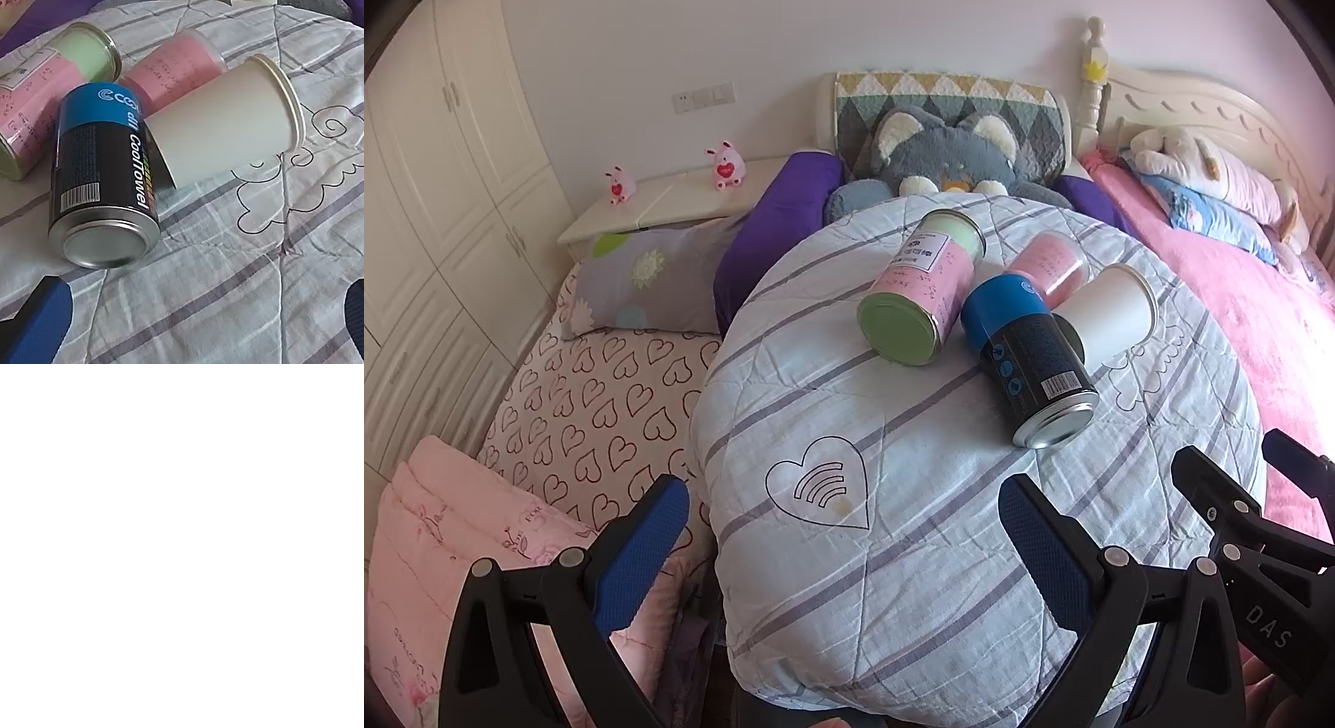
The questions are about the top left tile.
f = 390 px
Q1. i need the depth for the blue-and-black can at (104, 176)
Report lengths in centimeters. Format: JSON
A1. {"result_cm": 20.8}

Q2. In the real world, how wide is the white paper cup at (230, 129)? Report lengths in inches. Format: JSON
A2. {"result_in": 2.4}

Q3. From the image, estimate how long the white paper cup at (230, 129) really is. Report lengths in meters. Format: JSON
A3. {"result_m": 0.095}

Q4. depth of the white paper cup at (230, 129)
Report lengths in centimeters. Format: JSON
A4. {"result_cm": 24.8}

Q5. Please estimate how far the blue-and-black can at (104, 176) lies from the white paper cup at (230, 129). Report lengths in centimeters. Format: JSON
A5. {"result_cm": 8.6}

